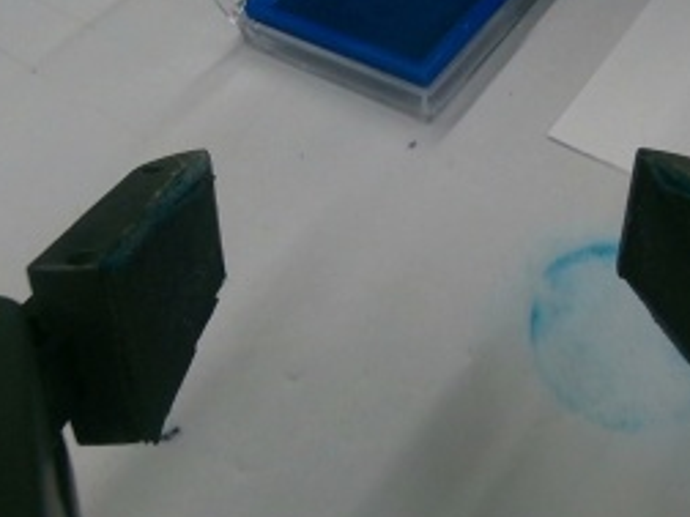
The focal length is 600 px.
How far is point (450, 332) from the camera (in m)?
0.152
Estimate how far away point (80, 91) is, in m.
0.228
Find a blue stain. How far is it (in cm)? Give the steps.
Location: (620, 378)
Opposite edges: (551, 265), (650, 425)
Span in pixels = √((650 - 551)² + (425 - 265)²) = 188 px
Actual span ≈ 4.5 cm
Distance from the camera = focal length · actual span / span in pixels = 600 · 4.5 / 188 = 14.4 cm
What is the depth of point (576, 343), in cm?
14.6
